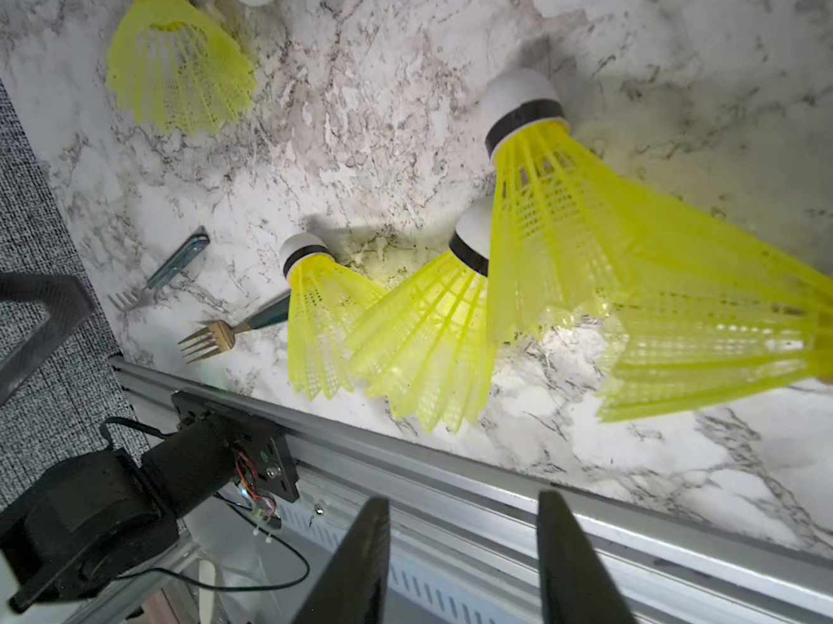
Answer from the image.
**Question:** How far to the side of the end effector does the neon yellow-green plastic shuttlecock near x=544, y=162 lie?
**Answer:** right: 2.3 centimetres

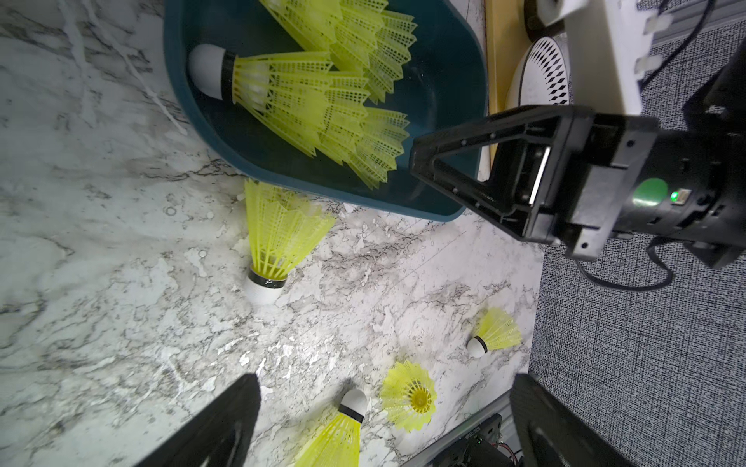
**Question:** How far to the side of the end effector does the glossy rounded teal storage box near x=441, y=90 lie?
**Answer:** right: 6.6 centimetres

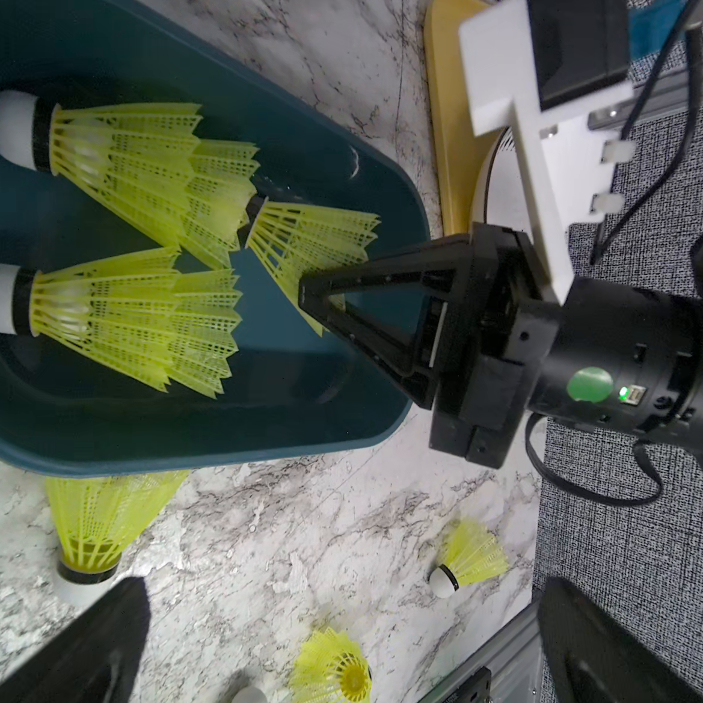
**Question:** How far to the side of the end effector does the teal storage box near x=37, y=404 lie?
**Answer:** left: 13.2 centimetres

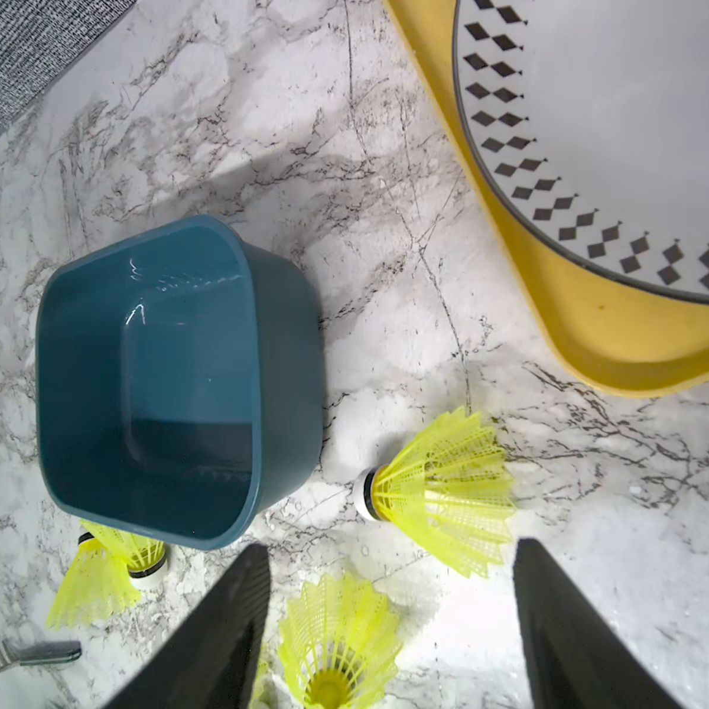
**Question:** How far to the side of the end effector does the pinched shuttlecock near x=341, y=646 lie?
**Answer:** left: 2.6 centimetres

